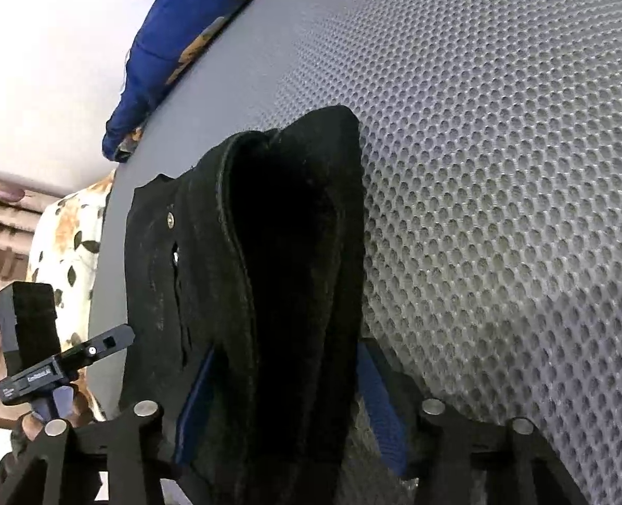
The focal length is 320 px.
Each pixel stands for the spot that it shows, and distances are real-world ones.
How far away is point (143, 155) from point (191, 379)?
1.732 ft

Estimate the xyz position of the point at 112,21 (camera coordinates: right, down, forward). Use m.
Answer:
(-0.363, -0.448, 0.401)

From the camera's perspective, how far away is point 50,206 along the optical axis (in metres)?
0.808

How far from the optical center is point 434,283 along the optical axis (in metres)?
0.094

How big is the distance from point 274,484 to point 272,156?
0.454 ft

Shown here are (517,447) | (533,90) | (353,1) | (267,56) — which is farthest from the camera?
(267,56)

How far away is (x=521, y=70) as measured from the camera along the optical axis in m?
0.079

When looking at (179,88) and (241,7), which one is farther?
(179,88)

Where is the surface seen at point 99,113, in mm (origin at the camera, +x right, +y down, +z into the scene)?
(-531, -366, 635)

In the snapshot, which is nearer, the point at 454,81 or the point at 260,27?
the point at 454,81

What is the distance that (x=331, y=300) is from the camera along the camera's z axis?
4.41 inches

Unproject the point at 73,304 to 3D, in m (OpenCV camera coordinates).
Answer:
(-0.604, 0.130, 0.648)

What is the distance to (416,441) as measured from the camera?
0.065 m

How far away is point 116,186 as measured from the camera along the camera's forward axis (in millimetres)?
672

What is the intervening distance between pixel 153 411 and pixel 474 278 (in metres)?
0.096

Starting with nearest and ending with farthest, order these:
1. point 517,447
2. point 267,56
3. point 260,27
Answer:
point 517,447
point 267,56
point 260,27

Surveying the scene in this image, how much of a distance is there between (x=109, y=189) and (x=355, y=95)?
838 millimetres

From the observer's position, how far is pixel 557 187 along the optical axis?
6.8cm

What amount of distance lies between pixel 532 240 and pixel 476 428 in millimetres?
51

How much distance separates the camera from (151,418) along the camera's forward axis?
0.221 ft

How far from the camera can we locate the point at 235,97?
0.793ft

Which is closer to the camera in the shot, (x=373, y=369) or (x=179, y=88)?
(x=373, y=369)

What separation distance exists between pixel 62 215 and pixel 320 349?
3.224ft
